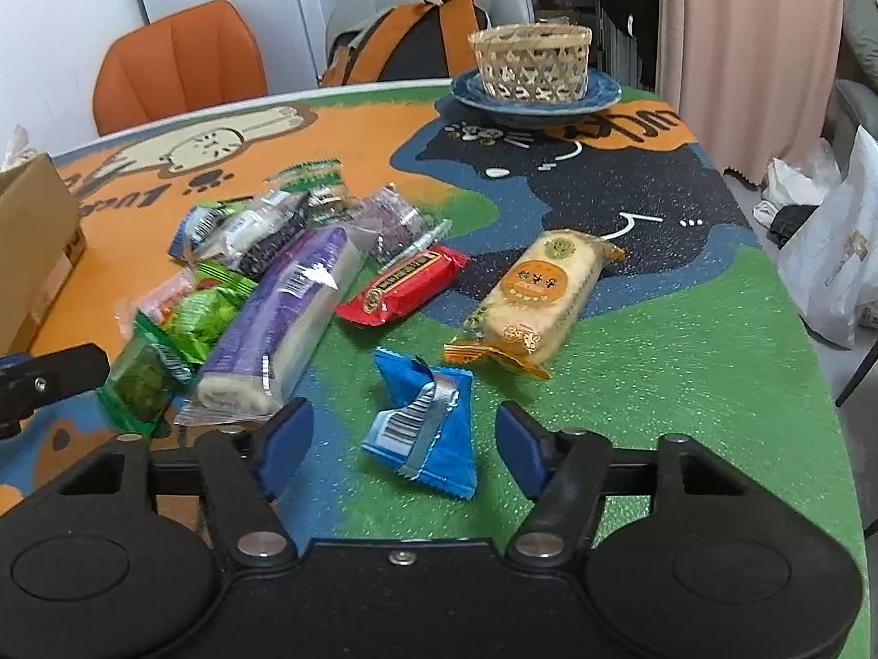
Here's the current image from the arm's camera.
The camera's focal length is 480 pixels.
[INFO] the small green packet at <151, 369> to the red pack at <393, 295> dist: 125 mm
[INFO] Euclidean distance the woven basket at <541, 61> to the blue packet at <421, 438>: 312 mm
[INFO] the blue packet at <421, 438> distance from lens: 163 mm
